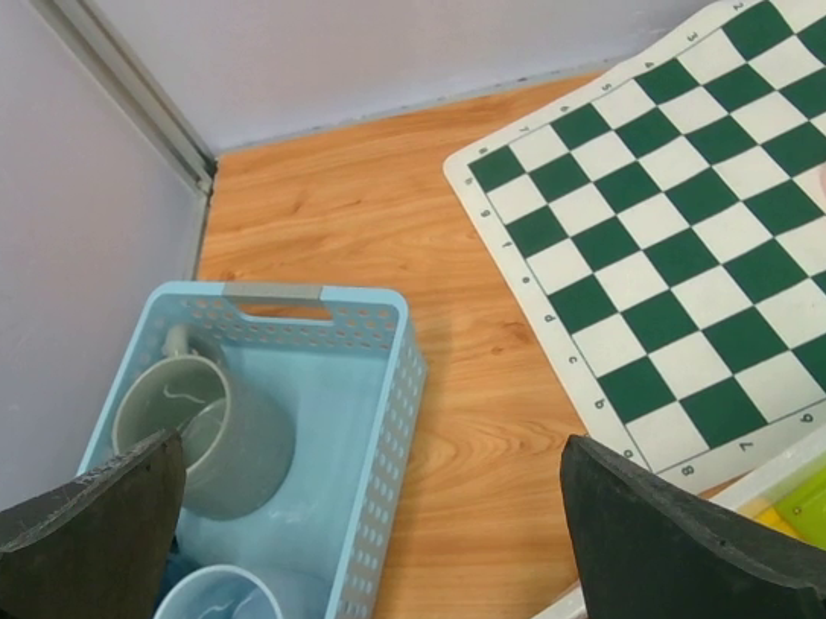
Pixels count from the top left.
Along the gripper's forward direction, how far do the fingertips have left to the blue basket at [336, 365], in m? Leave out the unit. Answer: 0.240
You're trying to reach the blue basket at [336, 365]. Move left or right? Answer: left
